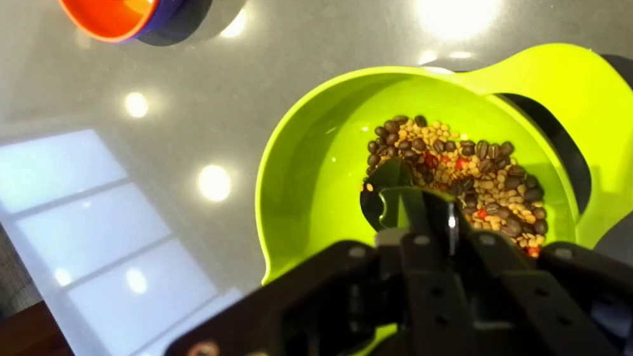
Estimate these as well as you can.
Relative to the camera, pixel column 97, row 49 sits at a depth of 18.6 inches.
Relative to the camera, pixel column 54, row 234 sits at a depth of 24.0 inches.
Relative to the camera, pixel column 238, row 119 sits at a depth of 16.0 inches.
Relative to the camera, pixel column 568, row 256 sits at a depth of 4.5 inches.
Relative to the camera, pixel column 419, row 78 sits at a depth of 10.2 inches.
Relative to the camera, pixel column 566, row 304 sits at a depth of 3.6 inches.
